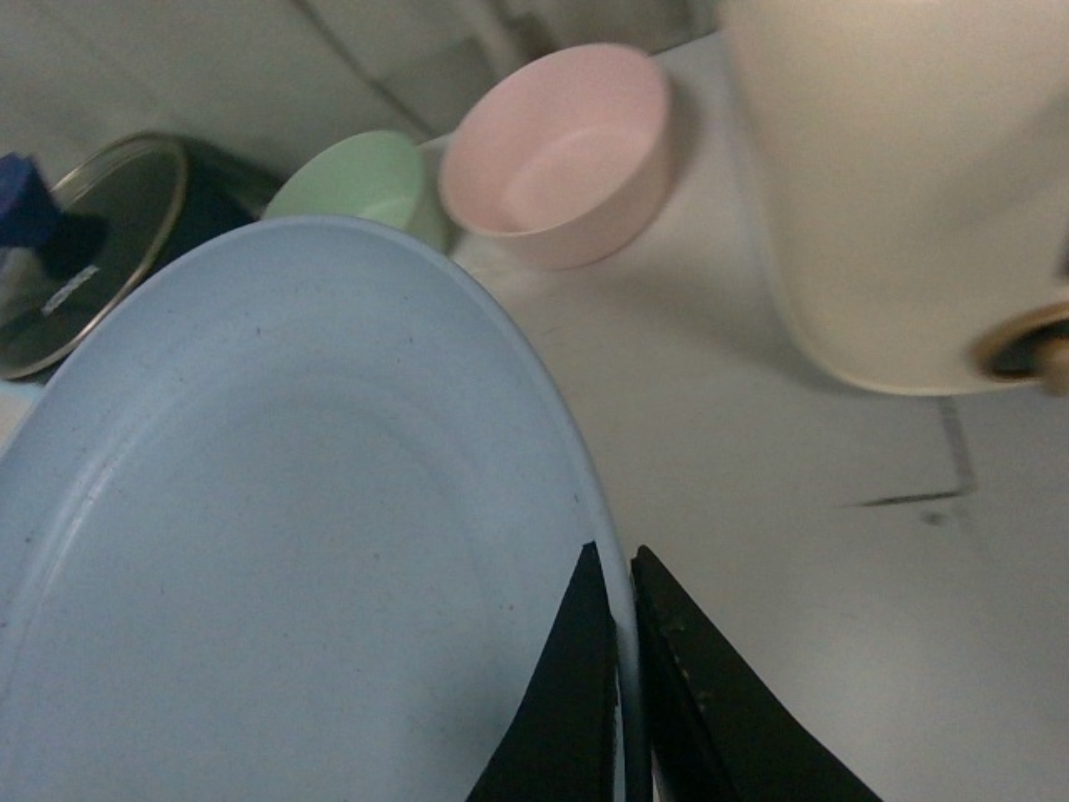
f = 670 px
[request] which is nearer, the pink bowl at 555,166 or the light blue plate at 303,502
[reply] The light blue plate
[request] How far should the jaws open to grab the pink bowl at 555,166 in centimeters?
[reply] About 11.3cm
